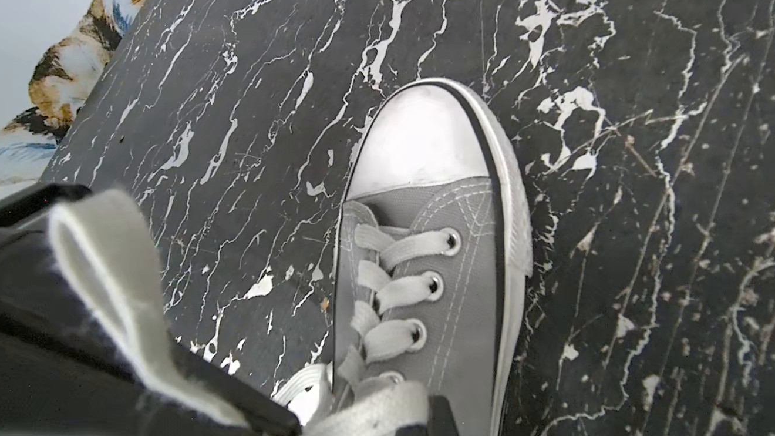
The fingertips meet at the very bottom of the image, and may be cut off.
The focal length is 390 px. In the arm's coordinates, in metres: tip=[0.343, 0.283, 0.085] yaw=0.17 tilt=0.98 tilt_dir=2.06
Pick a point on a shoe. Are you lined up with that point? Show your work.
Shoe: at (431, 255)
Going straight down, the gripper lands at: (449, 420)
Gap right in the picture ≈ -0.030 m
Gap up in the picture ≈ 0.056 m
Picture right, in the arm's axes = (cos(yaw), sin(yaw)) = (cos(0.17), sin(0.17)) = (0.986, 0.169)
Picture up, in the arm's axes = (-sin(yaw), cos(yaw)) = (-0.169, 0.986)
Move = gap right · picture right + gap up · picture up = -0.030 · (0.986, 0.169) + 0.056 · (-0.169, 0.986) = (-0.039, 0.050) m
Goal = tip + move = (0.343, 0.283) + (-0.039, 0.050) = (0.304, 0.333) m
Distance to move = √((-0.039)² + 0.050²) = 0.063 m
Lined up (within 0.02 m)? 0.063 ≥ 0.02, so no
